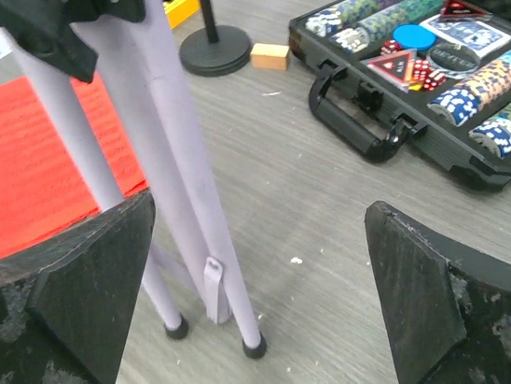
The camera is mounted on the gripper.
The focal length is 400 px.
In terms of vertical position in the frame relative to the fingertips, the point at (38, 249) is further down.
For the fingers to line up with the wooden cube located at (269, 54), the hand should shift 0.008m right.
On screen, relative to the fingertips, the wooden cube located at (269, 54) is higher.
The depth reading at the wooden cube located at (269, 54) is 0.559m.
